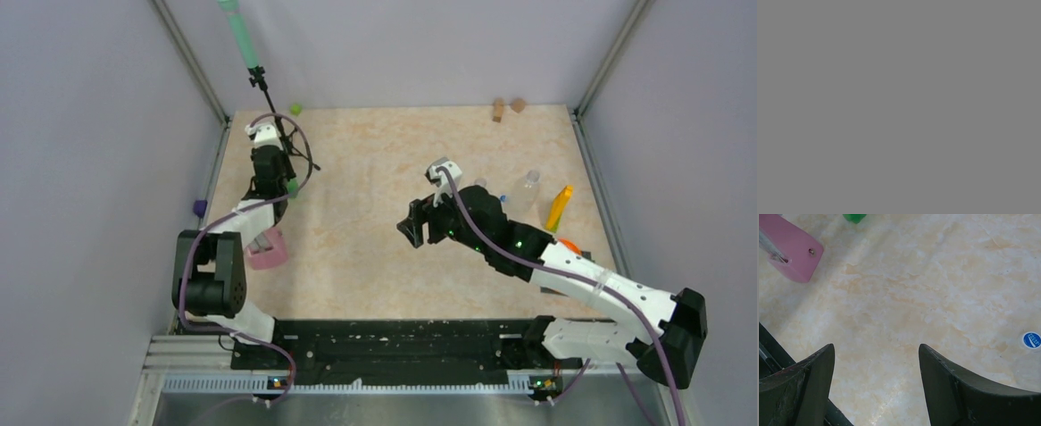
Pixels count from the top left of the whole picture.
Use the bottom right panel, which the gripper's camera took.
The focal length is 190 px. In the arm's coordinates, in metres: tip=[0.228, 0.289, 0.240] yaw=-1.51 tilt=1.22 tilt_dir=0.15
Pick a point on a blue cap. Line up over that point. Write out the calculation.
Blue cap: pixel (1032, 340)
Where the gripper would land: (908, 372)
Error right in the picture: about 0.207 m
Error up in the picture: about 0.043 m
Picture right, in the arm's axes = (cos(yaw), sin(yaw)) = (cos(-1.51), sin(-1.51)) = (0.061, -0.998)
Picture up, in the arm's axes = (-sin(yaw), cos(yaw)) = (0.998, 0.061)
Move = error right * picture right + error up * picture up = 0.207 * (0.061, -0.998) + 0.043 * (0.998, 0.061) = (0.056, -0.204) m
Goal = tip + move = (0.228, 0.289) + (0.056, -0.204) = (0.284, 0.085) m
Distance to move = sqrt(0.056^2 + (-0.204)^2) = 0.212 m
Already lined up (within 0.02 m)? 0.212 >= 0.02, so no
